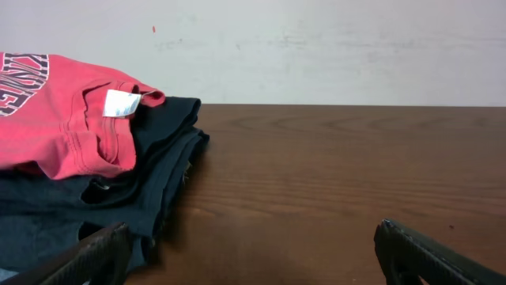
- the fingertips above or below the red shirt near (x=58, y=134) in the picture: below
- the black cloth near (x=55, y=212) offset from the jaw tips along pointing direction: 8.7 cm
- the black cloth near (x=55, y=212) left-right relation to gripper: left
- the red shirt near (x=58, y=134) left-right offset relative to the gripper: left: 15.9 cm
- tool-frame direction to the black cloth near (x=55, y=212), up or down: down
